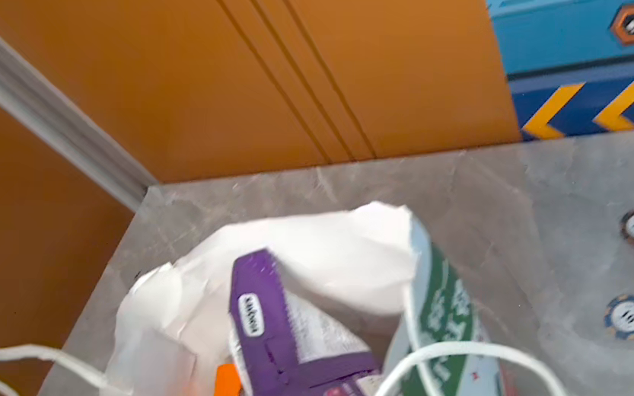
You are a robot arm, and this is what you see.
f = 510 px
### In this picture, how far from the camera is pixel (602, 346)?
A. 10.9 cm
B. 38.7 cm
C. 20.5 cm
B

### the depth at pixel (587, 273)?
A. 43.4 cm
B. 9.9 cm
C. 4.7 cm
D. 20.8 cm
A

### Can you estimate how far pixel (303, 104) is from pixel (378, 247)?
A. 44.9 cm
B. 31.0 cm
A

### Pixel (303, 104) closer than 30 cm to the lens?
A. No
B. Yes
A

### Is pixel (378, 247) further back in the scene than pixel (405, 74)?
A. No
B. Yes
A

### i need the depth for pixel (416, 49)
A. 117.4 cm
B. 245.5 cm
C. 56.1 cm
C

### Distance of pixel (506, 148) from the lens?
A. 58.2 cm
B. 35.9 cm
A

